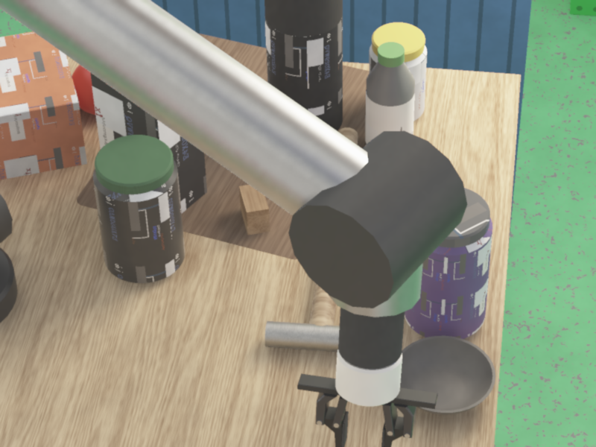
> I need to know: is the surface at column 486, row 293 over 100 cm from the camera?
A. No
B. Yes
B. Yes
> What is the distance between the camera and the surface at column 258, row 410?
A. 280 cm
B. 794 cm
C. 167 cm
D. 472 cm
C. 167 cm
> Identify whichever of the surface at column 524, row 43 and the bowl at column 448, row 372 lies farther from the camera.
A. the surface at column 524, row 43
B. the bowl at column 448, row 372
A. the surface at column 524, row 43
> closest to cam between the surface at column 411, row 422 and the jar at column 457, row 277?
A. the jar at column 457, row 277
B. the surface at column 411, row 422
B. the surface at column 411, row 422
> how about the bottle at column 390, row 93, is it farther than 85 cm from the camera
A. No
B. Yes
B. Yes
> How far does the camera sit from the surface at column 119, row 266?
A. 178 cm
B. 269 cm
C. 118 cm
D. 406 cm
A. 178 cm
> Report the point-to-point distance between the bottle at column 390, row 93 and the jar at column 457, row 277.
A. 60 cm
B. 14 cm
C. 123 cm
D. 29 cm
D. 29 cm
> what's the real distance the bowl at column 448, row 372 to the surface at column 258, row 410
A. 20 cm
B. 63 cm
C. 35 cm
A. 20 cm
